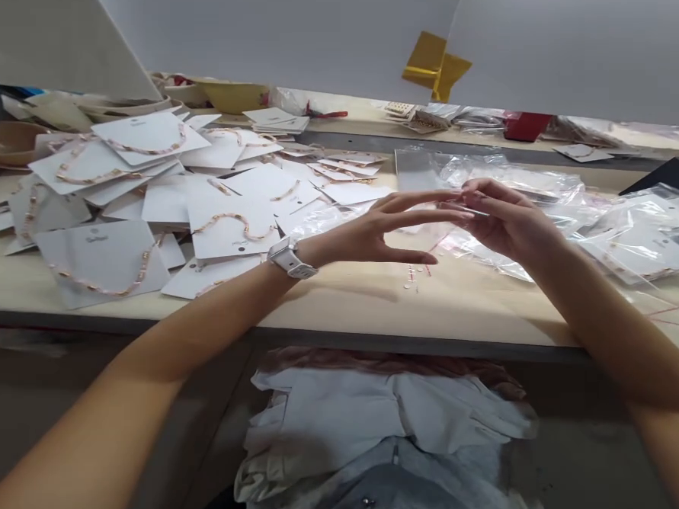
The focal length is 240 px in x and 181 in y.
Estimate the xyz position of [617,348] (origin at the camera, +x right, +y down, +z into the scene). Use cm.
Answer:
(24.3, 11.0, 18.2)

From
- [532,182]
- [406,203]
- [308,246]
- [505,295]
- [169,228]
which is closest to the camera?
[406,203]

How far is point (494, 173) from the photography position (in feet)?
1.28

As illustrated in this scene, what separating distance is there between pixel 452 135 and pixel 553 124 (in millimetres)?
282

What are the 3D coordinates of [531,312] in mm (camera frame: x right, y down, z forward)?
(209, 83, 238)

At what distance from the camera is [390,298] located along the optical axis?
266mm

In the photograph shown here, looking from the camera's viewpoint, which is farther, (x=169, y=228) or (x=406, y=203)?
(x=169, y=228)

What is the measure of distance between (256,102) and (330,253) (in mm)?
706

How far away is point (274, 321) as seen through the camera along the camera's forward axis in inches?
10.27

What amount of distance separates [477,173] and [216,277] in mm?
458

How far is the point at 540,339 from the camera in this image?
0.23 m

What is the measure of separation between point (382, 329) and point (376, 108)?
0.86 metres

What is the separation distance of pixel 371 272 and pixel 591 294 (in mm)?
212

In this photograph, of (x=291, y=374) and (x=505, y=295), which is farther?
(x=291, y=374)

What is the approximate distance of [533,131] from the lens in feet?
1.75

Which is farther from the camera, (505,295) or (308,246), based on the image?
(505,295)

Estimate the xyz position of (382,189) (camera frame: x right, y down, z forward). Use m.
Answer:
(0.075, -0.147, 0.402)

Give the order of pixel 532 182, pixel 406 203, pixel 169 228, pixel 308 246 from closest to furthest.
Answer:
pixel 406 203 < pixel 308 246 < pixel 169 228 < pixel 532 182

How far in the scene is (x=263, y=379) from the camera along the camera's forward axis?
15.26 inches

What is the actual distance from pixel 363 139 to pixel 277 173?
13.53 inches

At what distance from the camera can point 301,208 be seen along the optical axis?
35.0 cm

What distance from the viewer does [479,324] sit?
23.8cm

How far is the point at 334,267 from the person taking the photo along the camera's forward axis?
308 mm
